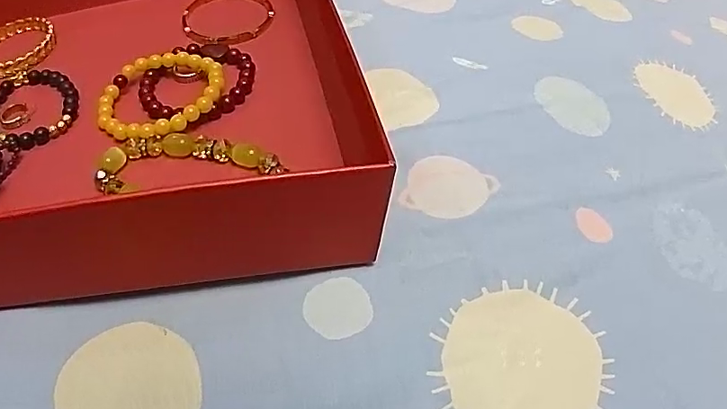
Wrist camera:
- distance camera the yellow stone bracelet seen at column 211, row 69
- 24.9 centimetres
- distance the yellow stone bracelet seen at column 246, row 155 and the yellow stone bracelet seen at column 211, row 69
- 6.0 centimetres
